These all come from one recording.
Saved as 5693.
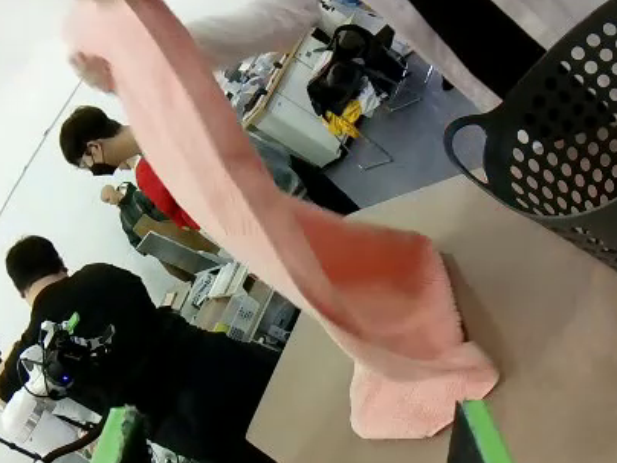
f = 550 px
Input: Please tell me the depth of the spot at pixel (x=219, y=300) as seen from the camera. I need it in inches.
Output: 113.3
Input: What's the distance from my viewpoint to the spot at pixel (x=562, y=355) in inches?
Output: 21.8
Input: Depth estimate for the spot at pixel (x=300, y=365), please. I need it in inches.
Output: 45.0
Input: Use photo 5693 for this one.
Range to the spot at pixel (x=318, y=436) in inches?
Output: 36.3
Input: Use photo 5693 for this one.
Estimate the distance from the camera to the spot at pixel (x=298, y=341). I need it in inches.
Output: 48.0
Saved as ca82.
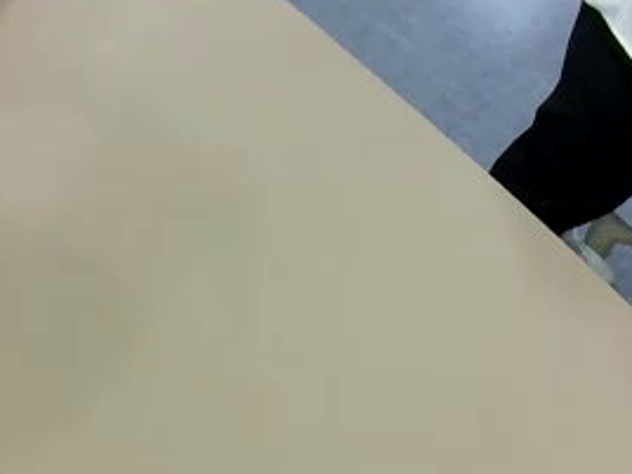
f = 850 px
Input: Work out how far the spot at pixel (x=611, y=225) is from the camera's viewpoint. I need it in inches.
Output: 71.9
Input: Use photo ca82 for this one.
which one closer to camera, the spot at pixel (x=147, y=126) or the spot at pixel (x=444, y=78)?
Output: spot at pixel (x=147, y=126)
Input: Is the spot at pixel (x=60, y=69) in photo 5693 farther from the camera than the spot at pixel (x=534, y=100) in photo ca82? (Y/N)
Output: Y
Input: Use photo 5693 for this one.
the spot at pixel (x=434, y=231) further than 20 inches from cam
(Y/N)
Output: Y
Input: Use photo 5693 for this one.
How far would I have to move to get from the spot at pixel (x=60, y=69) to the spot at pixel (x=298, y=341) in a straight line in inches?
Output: 158.3
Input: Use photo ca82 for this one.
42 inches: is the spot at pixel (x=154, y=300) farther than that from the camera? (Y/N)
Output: N
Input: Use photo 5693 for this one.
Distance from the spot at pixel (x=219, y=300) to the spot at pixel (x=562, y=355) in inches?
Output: 96.6
